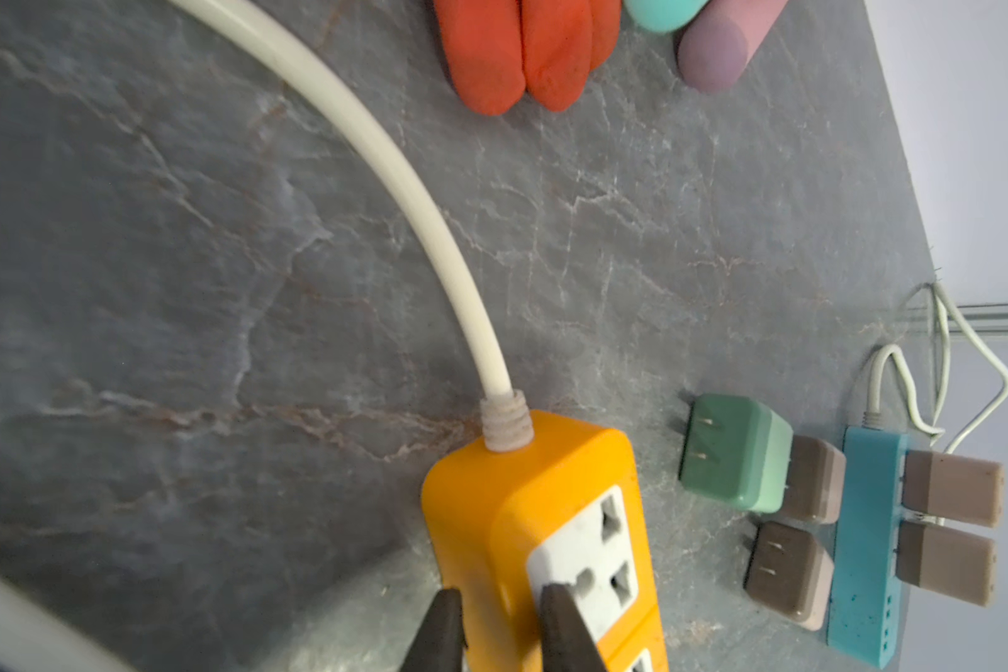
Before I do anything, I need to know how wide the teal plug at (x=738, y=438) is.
5 cm

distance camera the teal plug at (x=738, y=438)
17 cm

